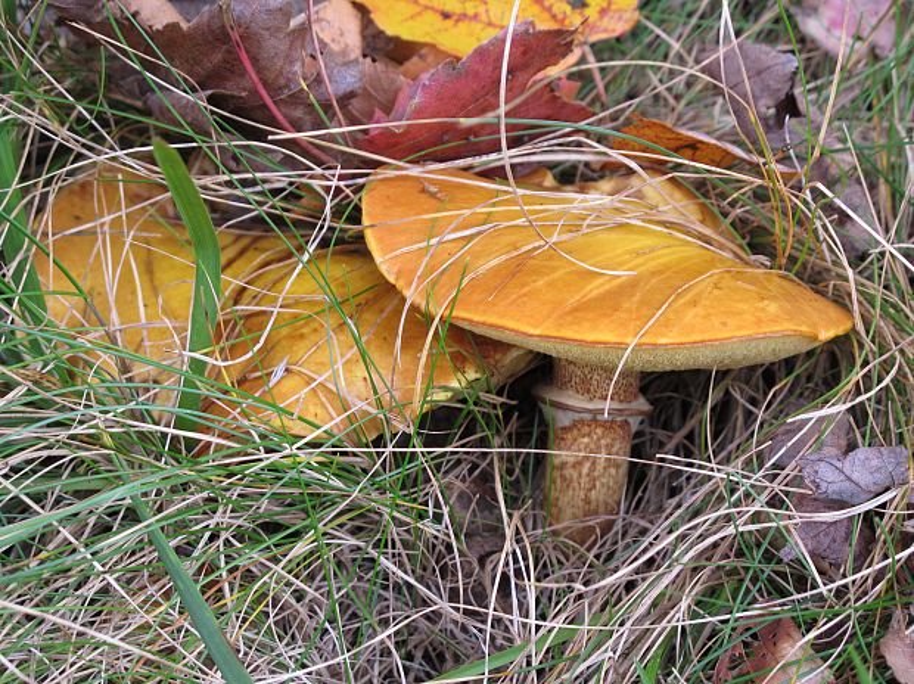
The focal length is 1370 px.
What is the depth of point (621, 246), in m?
0.290
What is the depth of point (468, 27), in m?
0.341
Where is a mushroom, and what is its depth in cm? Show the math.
Location: (588, 302)
Opposite edges: (363, 214), (841, 333)
Apparent size = sqrt((841 - 363)**2 + (333 - 214)**2) = 493 px
Actual size ~ 10.3 cm
Distance from the camera = focal length * actual size / apparent size = 1370 * 10.3 / 493 = 28.6 cm
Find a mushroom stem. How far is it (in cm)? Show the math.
Location: (588, 444)
Opposite edges: (580, 543), (596, 366)
Apparent size = sqrt((596 - 580)**2 + (543 - 366)**2) = 178 px
Actual size ~ 4.2 cm
Distance from the camera = focal length * actual size / apparent size = 1370 * 4.2 / 178 = 32.3 cm
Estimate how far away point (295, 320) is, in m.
0.309
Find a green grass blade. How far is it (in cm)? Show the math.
Location: (202, 274)
Opposite edges: (176, 151), (190, 428)
Apparent size = sqrt((190 - 176)**2 + (428 - 151)**2) = 277 px
Actual size ~ 5.9 cm
Distance from the camera = focal length * actual size / apparent size = 1370 * 5.9 / 277 = 29.2 cm
